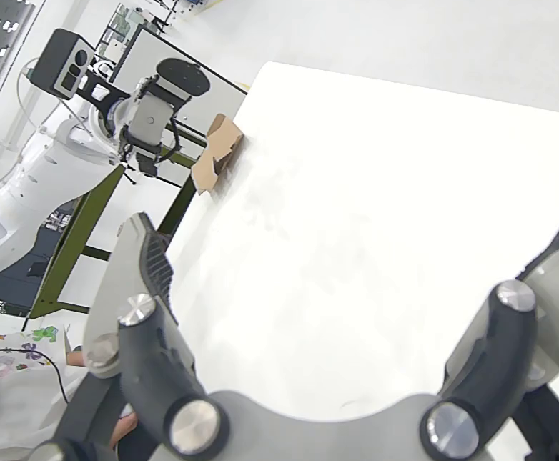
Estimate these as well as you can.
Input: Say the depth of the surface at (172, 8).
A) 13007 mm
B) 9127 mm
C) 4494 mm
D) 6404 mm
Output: C) 4494 mm
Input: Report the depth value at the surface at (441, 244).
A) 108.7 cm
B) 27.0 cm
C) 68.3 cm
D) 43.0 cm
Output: B) 27.0 cm
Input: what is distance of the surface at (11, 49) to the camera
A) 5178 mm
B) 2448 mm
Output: A) 5178 mm
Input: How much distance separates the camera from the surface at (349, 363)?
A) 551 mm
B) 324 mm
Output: B) 324 mm
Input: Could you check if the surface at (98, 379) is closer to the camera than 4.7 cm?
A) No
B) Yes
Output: A) No
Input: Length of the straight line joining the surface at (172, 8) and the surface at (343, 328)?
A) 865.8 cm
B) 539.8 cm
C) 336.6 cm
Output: B) 539.8 cm
